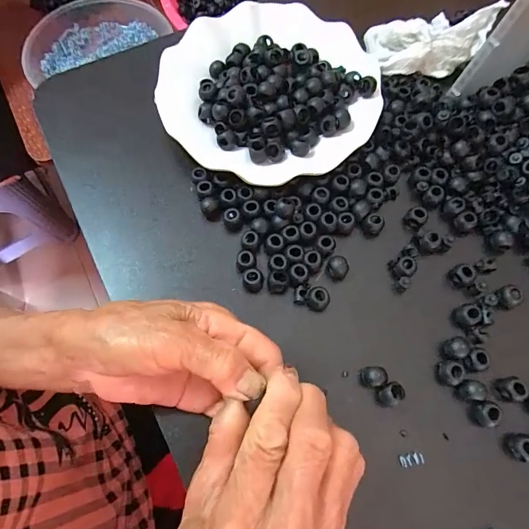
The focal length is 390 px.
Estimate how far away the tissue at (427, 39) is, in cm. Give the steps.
Endpoints: (364, 35), (507, 7)
Real size ≈ 12.7 cm
Size in pixels = √((507 − 364)² + (35 − 7)²) = 146 px
Depth = focal length × real size / size in pixels = 390 × 12.7 / 146 = 33.9 cm
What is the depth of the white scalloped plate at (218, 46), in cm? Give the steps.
Endpoints: (154, 93), (382, 94)
Real size ≈ 19.0 cm
Size in pixels = √((382 − 154)² + (94 − 93)²) = 228 px
Depth = focal length × real size / size in pixels = 390 × 19.0 / 228 = 32.5 cm
